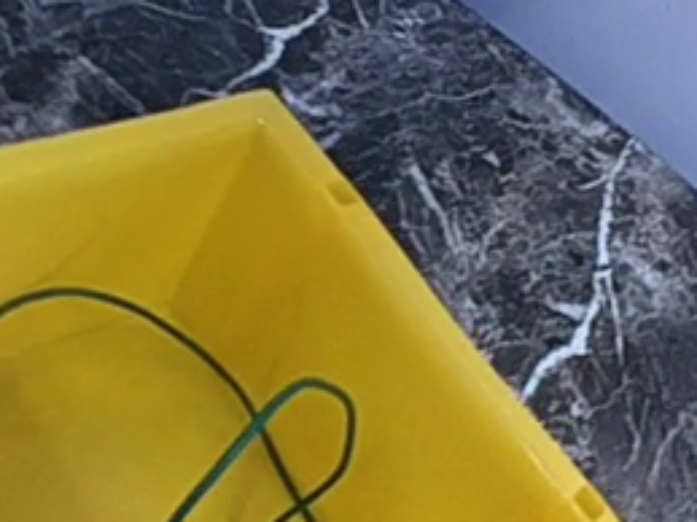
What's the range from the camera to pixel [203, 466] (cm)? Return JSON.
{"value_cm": 23.7}
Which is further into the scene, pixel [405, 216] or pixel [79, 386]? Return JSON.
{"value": "pixel [405, 216]"}
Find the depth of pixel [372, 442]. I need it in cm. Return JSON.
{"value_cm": 21.7}
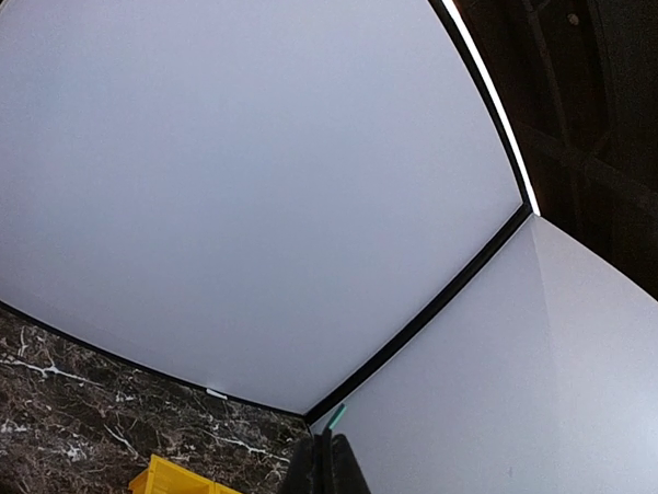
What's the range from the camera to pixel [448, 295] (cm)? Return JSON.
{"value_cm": 106.0}
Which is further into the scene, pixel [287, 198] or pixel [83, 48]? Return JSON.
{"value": "pixel [287, 198]"}
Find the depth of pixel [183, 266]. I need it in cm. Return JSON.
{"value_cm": 66.7}
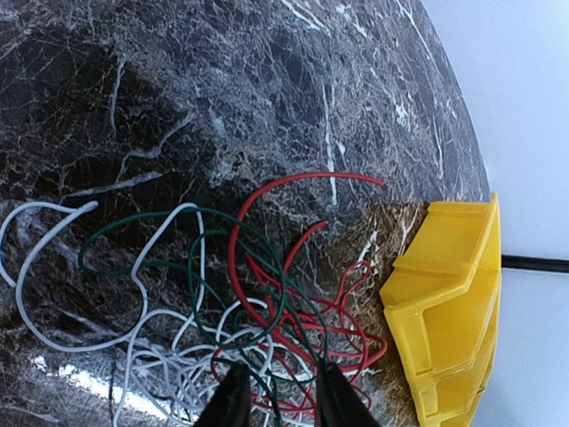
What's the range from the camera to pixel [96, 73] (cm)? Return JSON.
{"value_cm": 10.9}
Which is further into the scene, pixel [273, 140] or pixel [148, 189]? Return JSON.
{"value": "pixel [273, 140]"}
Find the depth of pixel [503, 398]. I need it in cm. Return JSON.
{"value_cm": 54.8}
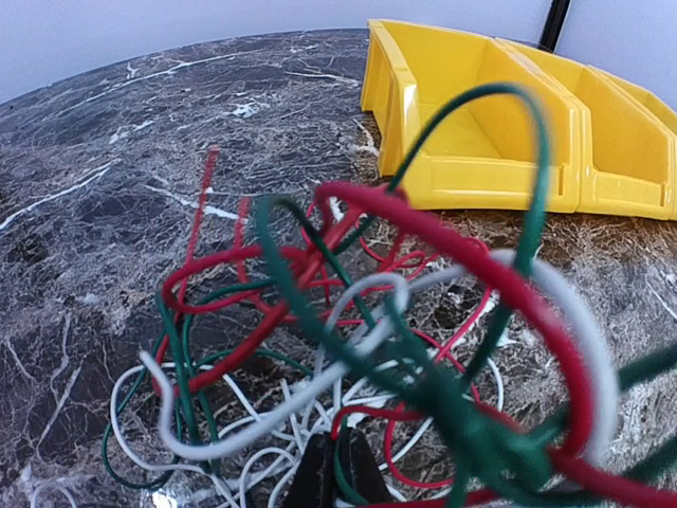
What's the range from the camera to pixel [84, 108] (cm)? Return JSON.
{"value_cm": 30.3}
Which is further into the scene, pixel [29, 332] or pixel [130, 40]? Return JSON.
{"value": "pixel [130, 40]"}
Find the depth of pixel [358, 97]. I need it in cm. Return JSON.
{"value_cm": 31.8}
